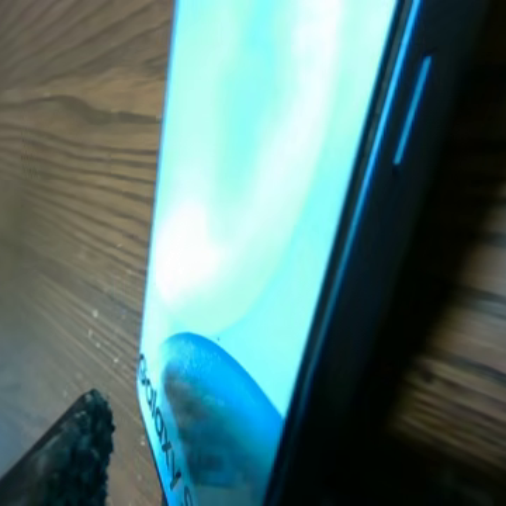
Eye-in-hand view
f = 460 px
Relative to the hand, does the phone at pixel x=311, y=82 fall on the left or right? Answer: right
